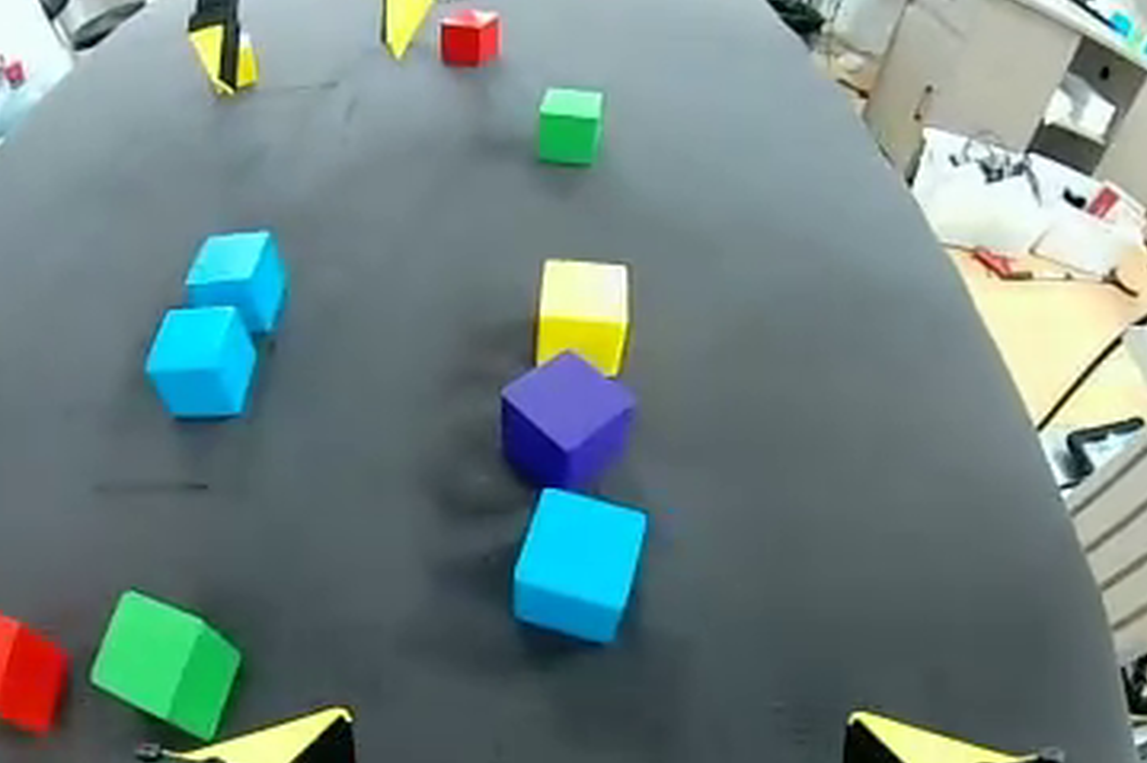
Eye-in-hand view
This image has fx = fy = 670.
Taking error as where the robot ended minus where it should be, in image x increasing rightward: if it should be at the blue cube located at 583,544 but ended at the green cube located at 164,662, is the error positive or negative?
negative
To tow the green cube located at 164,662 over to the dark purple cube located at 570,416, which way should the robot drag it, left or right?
right
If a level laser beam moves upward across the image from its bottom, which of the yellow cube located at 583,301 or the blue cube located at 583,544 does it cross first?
the blue cube
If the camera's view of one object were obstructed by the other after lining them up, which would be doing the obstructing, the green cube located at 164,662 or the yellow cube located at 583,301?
the green cube
